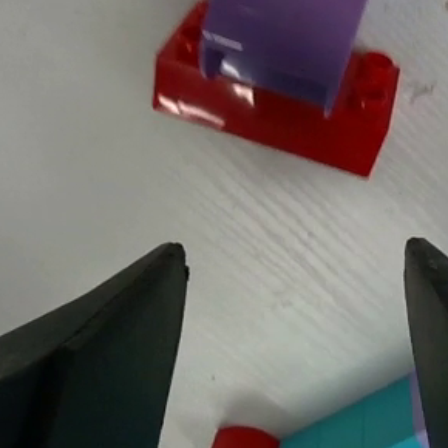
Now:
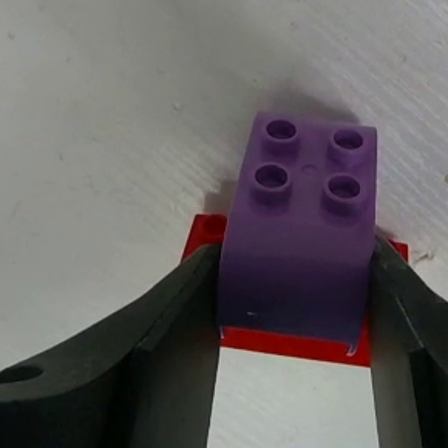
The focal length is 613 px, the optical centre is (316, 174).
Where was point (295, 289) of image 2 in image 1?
[285, 34]
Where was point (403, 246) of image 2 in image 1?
[401, 75]
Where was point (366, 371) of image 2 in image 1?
[364, 216]
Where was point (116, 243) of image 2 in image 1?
[121, 71]
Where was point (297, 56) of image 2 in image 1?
out of view
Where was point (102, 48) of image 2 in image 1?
out of view
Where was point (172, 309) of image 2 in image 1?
on the gripper
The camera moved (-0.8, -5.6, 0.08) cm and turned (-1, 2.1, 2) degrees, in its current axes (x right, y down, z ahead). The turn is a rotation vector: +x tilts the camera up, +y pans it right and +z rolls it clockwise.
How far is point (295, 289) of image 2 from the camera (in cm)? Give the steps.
Match in image 1: (285, 34)
Lens distortion: small
Without the rotation = (285, 34) rotated by (1, -2.1, -2) degrees = (257, 24)
Parallax in y = 24 - 289 = -265 px
Pixels from centre = 24 - 174 = -150 px
Depth = (focal length · move down - pixels from centre · move ahead) / parallax = (613 · (-5.6) - (-150) · 0.08) / (-265) = (-3432.8 - (-12)) / (-265) = -3420.8 / (-265) = 12.9 cm
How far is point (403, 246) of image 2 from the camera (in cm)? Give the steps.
Match in image 1: (401, 75)
Lens distortion: small
Without the rotation = (401, 75) rotated by (1, -2.1, -2) degrees = (375, 62)
Parallax in y = 62 - 246 = -184 px
Pixels from centre = 62 - 174 = -112 px
Depth = (focal length · move down - pixels from centre · move ahead) / parallax = (613 · (-5.6) - (-112) · 0.08) / (-184) = (-3432.8 - (-8.96)) / (-184) = -3423.84 / (-184) = 18.6 cm
